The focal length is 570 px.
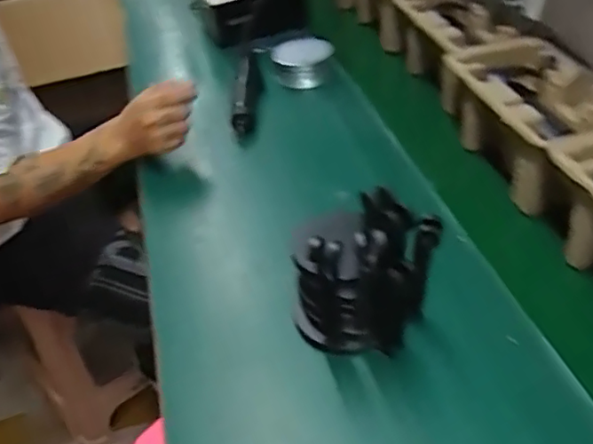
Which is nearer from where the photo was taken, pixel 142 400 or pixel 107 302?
pixel 107 302

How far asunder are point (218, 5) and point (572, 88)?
0.597m

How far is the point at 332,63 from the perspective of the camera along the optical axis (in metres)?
0.909

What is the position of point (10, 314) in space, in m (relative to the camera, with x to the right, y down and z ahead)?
(-0.736, 0.239, 1.468)

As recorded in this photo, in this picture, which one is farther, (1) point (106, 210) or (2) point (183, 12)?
(2) point (183, 12)

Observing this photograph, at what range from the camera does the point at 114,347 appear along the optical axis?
1231 millimetres

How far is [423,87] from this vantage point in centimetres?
89.4

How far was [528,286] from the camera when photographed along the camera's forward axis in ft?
2.064

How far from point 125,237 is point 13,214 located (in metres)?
0.173

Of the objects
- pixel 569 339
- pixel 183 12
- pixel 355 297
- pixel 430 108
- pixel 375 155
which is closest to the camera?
pixel 355 297

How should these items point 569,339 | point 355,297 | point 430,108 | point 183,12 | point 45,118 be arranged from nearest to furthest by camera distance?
1. point 355,297
2. point 569,339
3. point 430,108
4. point 45,118
5. point 183,12

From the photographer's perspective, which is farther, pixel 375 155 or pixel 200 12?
pixel 200 12

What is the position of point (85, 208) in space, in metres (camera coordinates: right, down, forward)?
(-0.385, -0.025, 1.041)

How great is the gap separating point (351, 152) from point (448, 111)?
153 millimetres

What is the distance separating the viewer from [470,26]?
86.0 centimetres

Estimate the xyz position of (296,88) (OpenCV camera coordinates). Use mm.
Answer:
(-1, -208, 890)

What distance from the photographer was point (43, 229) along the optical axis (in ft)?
3.475

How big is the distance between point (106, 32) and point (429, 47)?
67.9cm

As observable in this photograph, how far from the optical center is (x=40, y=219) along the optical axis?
1.049m

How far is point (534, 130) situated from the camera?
610 mm

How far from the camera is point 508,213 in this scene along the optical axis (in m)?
0.681

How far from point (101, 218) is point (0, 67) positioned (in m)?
0.356

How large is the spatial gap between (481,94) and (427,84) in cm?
22.4
